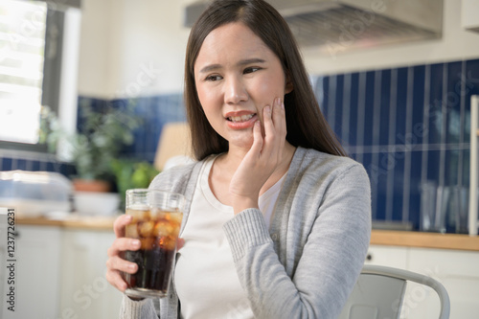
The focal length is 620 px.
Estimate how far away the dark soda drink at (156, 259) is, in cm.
76.6
